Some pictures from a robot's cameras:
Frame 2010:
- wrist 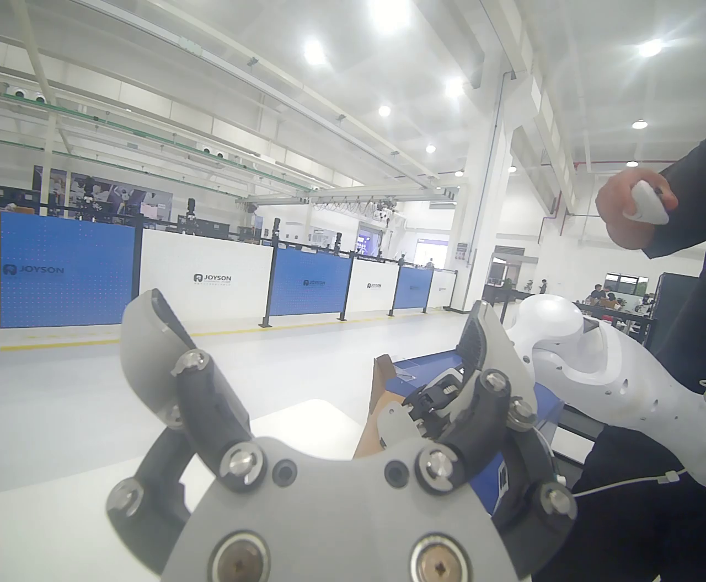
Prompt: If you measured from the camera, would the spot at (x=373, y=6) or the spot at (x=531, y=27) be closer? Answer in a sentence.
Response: Looking at the spot at (x=373, y=6) and the spot at (x=531, y=27), what sits nearer the lens is the spot at (x=373, y=6).

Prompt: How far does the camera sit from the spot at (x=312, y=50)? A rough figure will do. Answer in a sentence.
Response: Relative to the camera, the spot at (x=312, y=50) sits at a depth of 423 cm.

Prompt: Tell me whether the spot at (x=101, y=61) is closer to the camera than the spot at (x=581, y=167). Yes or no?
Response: Yes.

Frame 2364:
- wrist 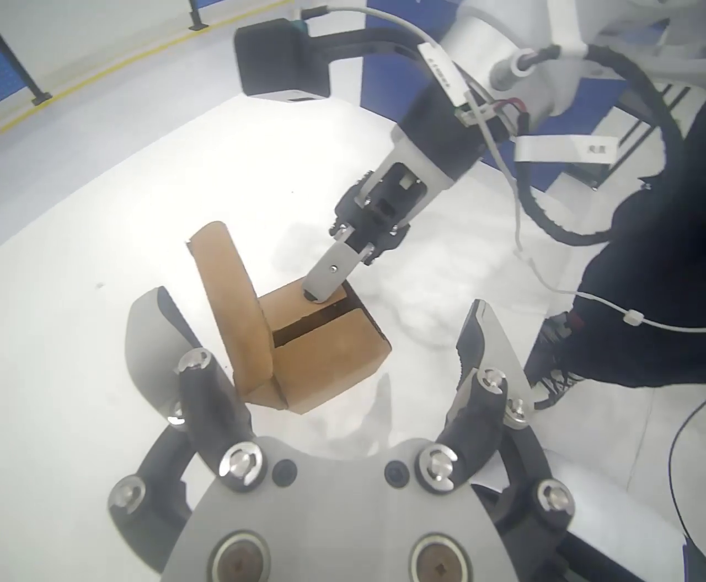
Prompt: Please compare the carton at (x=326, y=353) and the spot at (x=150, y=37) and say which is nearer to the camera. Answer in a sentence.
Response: Of the carton at (x=326, y=353) and the spot at (x=150, y=37), the lower depth value goes to the carton at (x=326, y=353).

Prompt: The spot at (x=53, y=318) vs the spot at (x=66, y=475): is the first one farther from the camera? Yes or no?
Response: Yes.

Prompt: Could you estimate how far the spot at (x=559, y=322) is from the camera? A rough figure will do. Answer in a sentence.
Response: The camera is separated from the spot at (x=559, y=322) by 88 cm.

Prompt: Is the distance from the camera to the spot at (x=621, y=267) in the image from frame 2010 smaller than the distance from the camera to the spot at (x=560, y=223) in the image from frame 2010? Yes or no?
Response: Yes.

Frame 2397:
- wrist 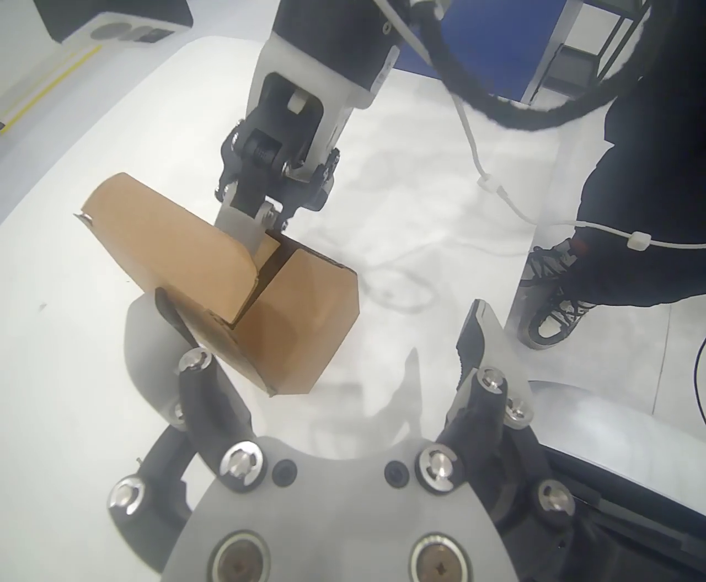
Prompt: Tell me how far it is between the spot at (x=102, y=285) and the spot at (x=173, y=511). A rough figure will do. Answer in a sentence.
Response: The segment joining the spot at (x=102, y=285) and the spot at (x=173, y=511) has a length of 30 cm.

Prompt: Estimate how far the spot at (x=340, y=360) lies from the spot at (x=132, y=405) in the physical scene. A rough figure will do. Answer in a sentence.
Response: A straight line from the spot at (x=132, y=405) to the spot at (x=340, y=360) would be 18 cm long.

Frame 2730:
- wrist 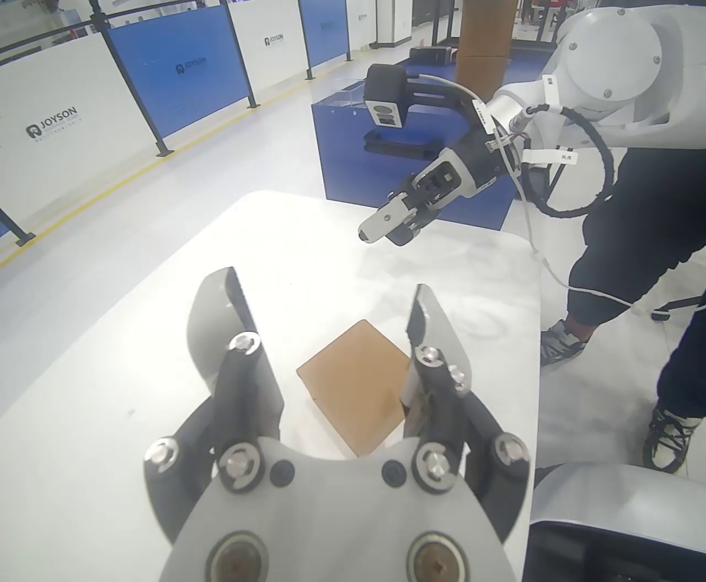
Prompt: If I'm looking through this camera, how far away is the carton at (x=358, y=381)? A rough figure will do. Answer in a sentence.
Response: The carton at (x=358, y=381) appears at a camera distance of 22 cm.

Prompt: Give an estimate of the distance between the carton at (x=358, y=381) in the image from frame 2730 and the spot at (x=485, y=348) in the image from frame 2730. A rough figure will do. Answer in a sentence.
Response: A string stretched from the carton at (x=358, y=381) in the image from frame 2730 to the spot at (x=485, y=348) in the image from frame 2730 would measure 18 cm.

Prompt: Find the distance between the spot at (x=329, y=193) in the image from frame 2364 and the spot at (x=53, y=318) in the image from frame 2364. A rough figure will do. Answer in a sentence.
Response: In the real scene, the spot at (x=329, y=193) in the image from frame 2364 and the spot at (x=53, y=318) in the image from frame 2364 are separated by 36 cm, point to point.

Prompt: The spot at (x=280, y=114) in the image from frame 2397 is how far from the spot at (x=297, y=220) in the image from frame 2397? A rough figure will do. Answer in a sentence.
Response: The straight-line distance between the spot at (x=297, y=220) in the image from frame 2397 and the spot at (x=280, y=114) in the image from frame 2397 is 16 cm.

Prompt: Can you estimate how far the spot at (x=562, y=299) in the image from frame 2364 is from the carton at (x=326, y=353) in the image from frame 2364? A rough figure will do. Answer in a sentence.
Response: The direct distance between the carton at (x=326, y=353) in the image from frame 2364 and the spot at (x=562, y=299) in the image from frame 2364 works out to 130 cm.

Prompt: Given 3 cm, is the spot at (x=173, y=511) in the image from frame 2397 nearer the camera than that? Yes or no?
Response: No.

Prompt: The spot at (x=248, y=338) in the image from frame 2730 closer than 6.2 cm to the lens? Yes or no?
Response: No.

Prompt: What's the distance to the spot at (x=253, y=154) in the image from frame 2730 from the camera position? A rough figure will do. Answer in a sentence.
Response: Relative to the camera, the spot at (x=253, y=154) in the image from frame 2730 sits at a depth of 244 cm.

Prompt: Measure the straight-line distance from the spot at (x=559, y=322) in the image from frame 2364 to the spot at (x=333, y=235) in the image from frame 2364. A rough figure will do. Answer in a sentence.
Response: The distance of the spot at (x=559, y=322) in the image from frame 2364 from the spot at (x=333, y=235) in the image from frame 2364 is about 104 cm.

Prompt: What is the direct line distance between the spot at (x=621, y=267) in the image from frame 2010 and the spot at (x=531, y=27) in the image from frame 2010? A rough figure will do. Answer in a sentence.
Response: In the real scene, the spot at (x=621, y=267) in the image from frame 2010 and the spot at (x=531, y=27) in the image from frame 2010 are separated by 559 cm, point to point.

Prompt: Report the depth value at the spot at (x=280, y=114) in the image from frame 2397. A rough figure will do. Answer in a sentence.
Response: The scene depth at the spot at (x=280, y=114) in the image from frame 2397 is 11 cm.

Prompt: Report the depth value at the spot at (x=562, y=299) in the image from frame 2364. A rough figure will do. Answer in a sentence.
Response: The range from the camera to the spot at (x=562, y=299) in the image from frame 2364 is 107 cm.

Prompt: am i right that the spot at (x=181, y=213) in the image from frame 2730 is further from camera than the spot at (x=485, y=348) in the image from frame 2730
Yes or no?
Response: Yes.

